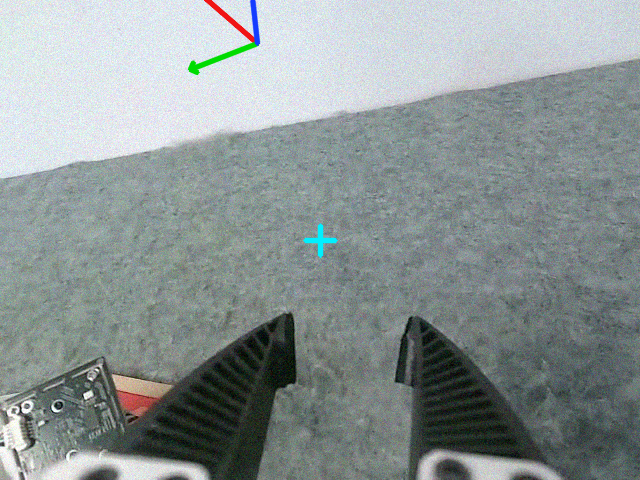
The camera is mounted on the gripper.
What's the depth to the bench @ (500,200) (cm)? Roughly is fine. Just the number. 34
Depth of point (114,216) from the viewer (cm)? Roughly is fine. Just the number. 42
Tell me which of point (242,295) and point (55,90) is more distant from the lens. point (55,90)
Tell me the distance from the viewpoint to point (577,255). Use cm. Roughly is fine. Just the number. 30
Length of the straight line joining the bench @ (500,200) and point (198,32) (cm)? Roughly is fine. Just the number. 29
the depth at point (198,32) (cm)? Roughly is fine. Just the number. 39
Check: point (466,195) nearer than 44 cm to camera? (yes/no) Yes
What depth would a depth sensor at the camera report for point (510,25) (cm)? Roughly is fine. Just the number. 39
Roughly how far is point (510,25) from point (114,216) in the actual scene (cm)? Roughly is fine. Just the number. 40
